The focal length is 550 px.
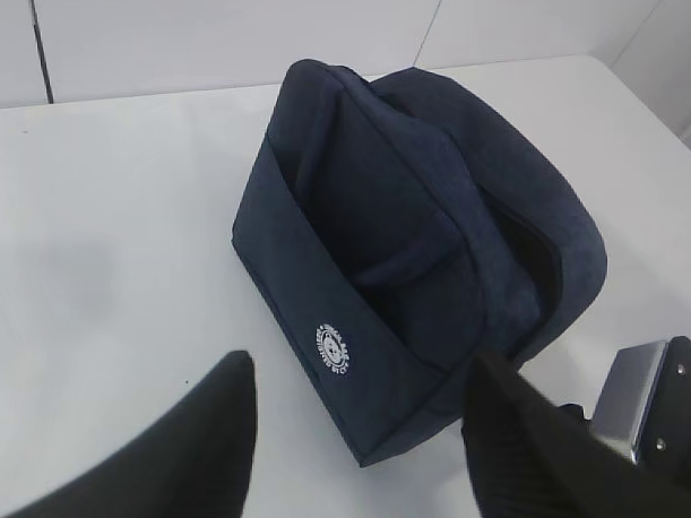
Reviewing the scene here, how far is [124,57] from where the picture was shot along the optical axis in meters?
0.51

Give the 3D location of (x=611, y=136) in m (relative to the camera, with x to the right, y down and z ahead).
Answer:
(0.341, -0.158, 0.712)

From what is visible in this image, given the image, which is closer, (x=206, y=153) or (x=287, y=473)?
(x=287, y=473)

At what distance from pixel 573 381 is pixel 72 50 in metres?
0.51

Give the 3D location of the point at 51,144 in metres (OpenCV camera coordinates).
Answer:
(-0.248, -0.097, 0.474)

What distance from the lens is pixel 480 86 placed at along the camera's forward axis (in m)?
0.70

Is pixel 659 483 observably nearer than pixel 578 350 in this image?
Yes

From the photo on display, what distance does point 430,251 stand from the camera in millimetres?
271

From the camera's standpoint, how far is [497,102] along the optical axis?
2.256 ft

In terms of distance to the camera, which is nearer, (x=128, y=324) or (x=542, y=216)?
(x=542, y=216)

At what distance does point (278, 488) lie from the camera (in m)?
0.37

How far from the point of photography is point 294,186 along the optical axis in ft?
1.11

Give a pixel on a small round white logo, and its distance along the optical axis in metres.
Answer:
(334, 352), 0.360 metres

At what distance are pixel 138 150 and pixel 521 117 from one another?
451 mm

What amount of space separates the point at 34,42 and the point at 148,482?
0.49 metres

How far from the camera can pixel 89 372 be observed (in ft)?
1.24

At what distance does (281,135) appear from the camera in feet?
1.10

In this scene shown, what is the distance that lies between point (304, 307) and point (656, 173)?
0.54m
